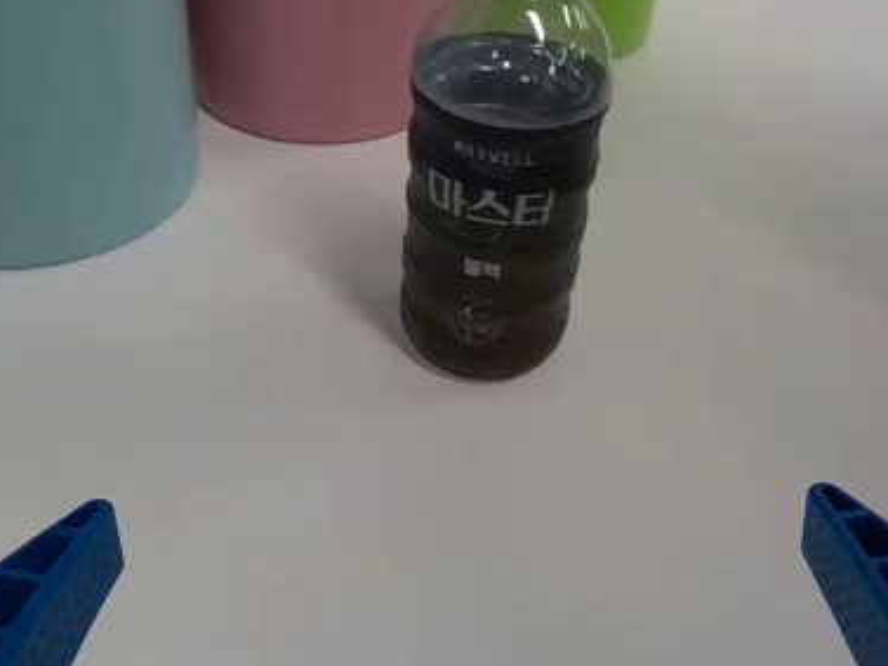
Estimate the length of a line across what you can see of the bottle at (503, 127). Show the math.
Real span ≈ 6.3 cm
Edges: (410, 122), (596, 132)
Apparent span = sqrt((596 - 410)^2 + (132 - 122)^2) = 186 px
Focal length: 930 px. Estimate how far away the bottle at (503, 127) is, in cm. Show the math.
Distance from the camera = focal length * real span / apparent span = 930 * 6.3 / 186 = 31.5 cm
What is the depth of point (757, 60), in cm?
61.3
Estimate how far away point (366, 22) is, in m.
0.456
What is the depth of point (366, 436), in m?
0.342
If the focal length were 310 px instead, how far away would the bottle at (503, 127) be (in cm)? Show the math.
Distance from the camera = focal length * real span / apparent span = 310 * 6.3 / 186 = 10.5 cm
